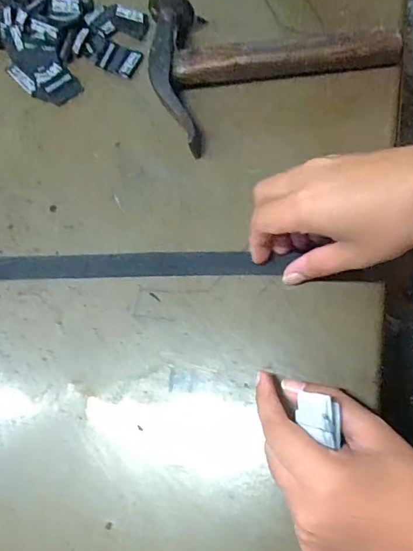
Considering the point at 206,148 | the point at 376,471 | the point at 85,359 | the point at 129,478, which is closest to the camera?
the point at 376,471

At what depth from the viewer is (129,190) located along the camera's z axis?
363 mm

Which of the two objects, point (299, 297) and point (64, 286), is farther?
point (64, 286)

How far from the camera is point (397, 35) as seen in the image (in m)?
0.335

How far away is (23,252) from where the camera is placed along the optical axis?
0.363m

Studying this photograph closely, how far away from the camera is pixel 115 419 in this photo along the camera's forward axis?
311mm

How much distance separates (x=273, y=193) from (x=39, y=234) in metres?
0.177

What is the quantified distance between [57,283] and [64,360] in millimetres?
54

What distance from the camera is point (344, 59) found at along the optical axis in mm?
347

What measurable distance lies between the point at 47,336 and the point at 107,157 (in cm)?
13.6

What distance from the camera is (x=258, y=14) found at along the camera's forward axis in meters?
0.388

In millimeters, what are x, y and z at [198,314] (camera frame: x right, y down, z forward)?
(-1, 28, 321)

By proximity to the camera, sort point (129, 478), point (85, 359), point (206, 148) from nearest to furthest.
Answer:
point (129, 478) < point (85, 359) < point (206, 148)

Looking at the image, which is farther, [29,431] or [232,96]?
[232,96]

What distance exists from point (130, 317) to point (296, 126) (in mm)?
189

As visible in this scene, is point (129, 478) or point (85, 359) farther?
point (85, 359)

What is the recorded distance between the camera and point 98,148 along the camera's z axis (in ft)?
1.247

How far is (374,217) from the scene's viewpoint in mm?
242

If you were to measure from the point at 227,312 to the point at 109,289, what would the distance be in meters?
0.083

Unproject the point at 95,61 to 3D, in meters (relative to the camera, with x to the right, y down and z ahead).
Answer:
(-0.078, -0.164, 0.405)

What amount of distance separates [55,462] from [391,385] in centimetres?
27.4

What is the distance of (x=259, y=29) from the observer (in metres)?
0.380

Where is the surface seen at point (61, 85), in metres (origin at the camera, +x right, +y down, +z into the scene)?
(-0.101, -0.140, 0.397)
